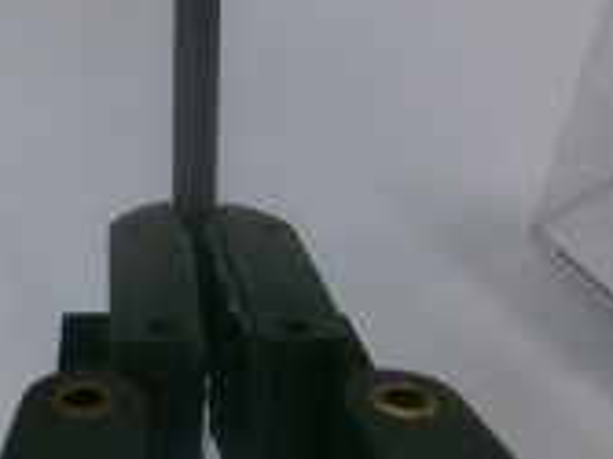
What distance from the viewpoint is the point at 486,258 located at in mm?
226

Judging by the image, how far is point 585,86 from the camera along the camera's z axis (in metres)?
0.196

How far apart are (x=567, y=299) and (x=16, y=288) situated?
14.5cm

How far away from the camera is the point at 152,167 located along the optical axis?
248 mm

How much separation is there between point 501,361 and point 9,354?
123 millimetres

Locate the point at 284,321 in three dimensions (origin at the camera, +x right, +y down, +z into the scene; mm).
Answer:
(-2, 9, 79)

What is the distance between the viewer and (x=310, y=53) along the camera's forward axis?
11.24 inches

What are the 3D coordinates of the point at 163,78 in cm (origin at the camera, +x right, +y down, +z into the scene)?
(-5.0, -5.3, 27.6)

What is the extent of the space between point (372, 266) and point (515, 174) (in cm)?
5.4

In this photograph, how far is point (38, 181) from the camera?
0.243 meters

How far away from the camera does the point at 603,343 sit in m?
0.210

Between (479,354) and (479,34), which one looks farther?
(479,34)

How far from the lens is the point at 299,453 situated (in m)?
0.080

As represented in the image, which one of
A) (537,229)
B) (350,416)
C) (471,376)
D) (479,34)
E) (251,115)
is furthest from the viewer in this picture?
(479,34)

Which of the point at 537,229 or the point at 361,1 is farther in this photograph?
the point at 361,1

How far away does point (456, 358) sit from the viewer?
0.676 feet

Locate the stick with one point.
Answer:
[192, 5]
